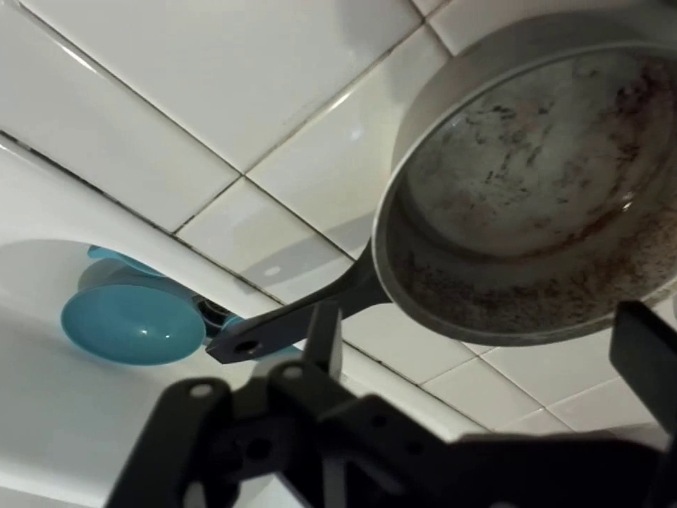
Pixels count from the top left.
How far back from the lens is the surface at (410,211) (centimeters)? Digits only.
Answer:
26.6
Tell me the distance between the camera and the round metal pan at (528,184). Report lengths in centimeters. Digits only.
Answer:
26.0
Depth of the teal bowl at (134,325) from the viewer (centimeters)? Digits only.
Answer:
60.1
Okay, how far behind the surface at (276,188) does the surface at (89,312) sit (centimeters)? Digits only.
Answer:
31.1
